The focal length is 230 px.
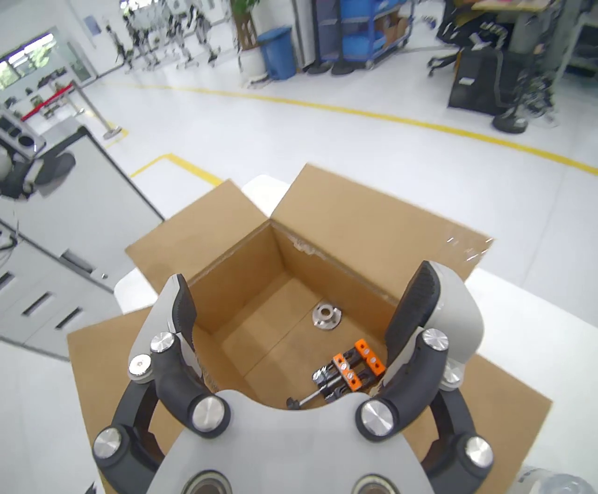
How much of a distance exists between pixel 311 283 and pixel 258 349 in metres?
0.16

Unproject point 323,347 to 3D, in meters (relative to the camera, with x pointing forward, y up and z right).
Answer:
(0.406, -0.185, 0.050)

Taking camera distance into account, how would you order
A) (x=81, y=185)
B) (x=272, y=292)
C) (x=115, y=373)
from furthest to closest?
(x=81, y=185) > (x=272, y=292) > (x=115, y=373)

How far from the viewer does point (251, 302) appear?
484 mm

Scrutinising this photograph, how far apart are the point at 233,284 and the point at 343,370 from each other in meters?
0.23

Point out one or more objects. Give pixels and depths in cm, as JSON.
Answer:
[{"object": "round silver metal flange", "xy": [326, 316], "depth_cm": 43.7}, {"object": "open brown cardboard box", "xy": [242, 262], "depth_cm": 40.5}]

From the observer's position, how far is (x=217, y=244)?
38.5 centimetres

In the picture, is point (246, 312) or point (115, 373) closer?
point (115, 373)

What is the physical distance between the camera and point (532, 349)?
1.049 ft

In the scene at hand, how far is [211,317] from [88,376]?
19.7 cm

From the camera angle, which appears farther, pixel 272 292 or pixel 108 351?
pixel 272 292

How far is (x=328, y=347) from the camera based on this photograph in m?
0.41

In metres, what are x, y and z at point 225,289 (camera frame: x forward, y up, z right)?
(0.408, -0.080, -0.127)

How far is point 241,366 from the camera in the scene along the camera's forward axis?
412 millimetres

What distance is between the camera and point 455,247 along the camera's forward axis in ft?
0.88

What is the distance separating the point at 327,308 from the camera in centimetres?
44.1

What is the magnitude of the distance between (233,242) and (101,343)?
220 mm

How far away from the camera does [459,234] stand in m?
0.27
